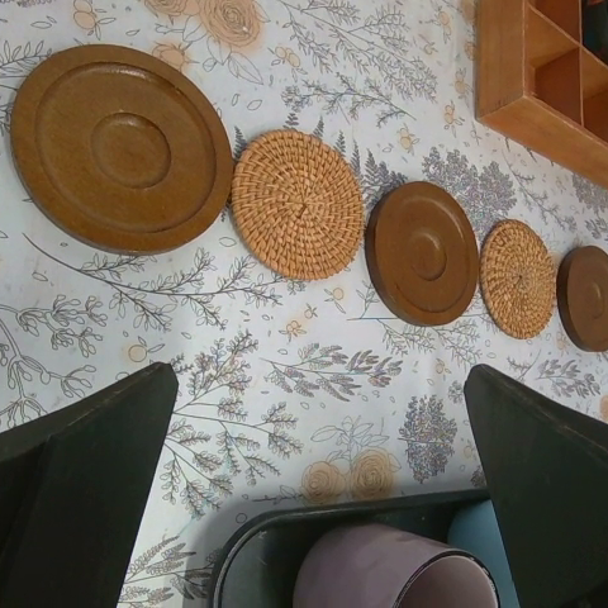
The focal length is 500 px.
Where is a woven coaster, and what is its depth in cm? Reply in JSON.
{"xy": [295, 190], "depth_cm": 31.3}
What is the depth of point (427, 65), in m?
0.405
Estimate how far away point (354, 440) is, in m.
0.328
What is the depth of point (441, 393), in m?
0.379
